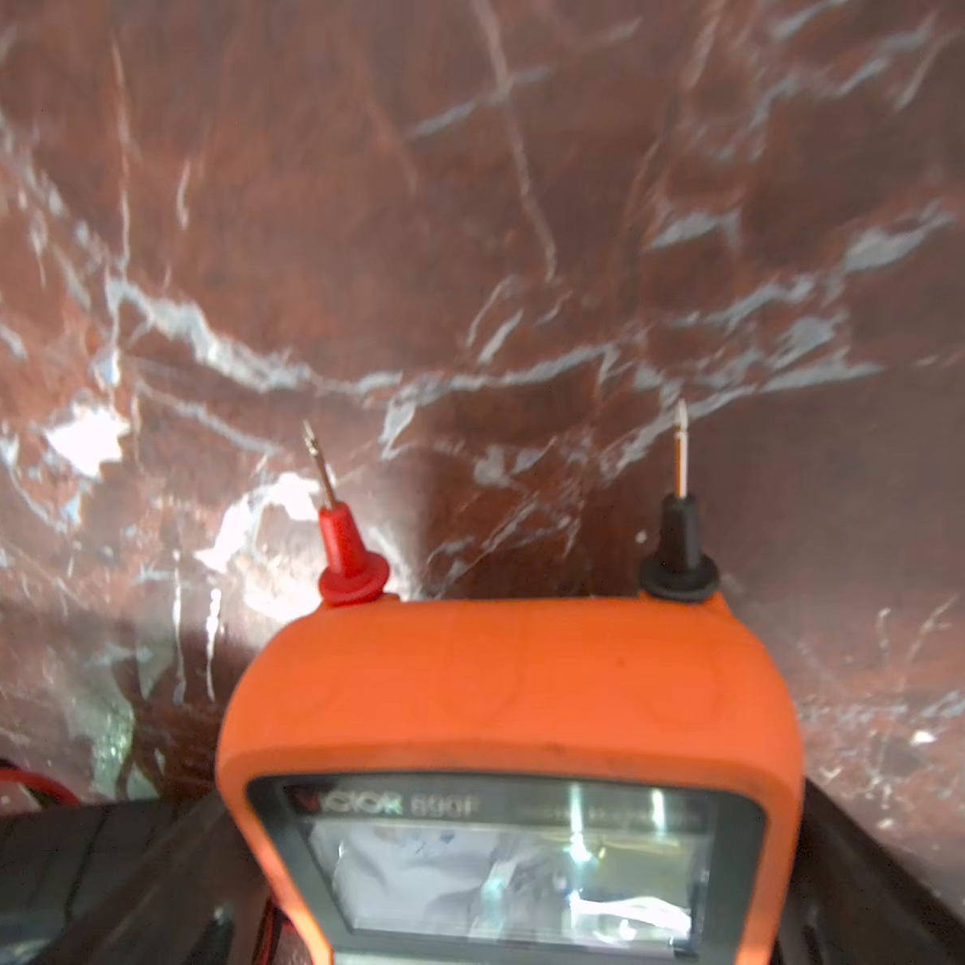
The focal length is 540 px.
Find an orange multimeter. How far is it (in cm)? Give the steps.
Location: (511, 778)
Edge pixels: (235, 692), (801, 749)
Apparent size = √((801 − 235)² + (749 − 692)²) = 569 px
Physical size ≈ 7.2 cm
Depth = focal length × physical size ÷ apparent size = 540 × 7.2 ÷ 569 = 6.8 cm
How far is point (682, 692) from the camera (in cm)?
6.5
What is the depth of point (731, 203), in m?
0.101
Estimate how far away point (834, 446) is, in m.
0.112
